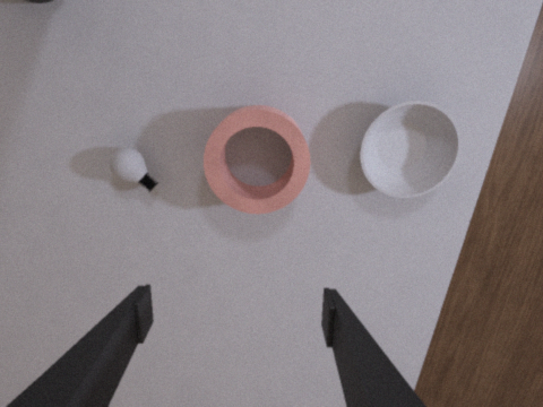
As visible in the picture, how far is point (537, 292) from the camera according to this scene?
119.4 cm

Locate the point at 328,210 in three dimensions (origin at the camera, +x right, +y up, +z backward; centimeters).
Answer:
(6.7, -0.9, -45.7)

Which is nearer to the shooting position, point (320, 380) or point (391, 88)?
point (391, 88)

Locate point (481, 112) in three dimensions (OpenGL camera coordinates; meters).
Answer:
(0.222, 0.097, -0.419)

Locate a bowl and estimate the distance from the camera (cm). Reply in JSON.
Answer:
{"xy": [411, 149], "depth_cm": 42.9}

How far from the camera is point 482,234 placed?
113.1 centimetres

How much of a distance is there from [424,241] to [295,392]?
0.28 m

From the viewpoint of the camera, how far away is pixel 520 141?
3.419ft

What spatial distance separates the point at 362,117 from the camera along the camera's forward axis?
421 millimetres

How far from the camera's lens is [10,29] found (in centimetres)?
38.9

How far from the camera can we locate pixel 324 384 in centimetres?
54.5

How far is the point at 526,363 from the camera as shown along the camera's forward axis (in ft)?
4.21

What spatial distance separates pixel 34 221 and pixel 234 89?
29.7 centimetres

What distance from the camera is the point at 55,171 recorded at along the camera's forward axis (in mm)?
441

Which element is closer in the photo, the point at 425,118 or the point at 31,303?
the point at 425,118

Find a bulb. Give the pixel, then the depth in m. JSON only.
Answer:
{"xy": [130, 167], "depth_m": 0.404}

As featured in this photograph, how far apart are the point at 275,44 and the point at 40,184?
1.047ft

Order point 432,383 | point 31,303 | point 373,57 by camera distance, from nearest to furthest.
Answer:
point 373,57 < point 31,303 < point 432,383

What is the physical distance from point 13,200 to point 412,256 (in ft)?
1.62
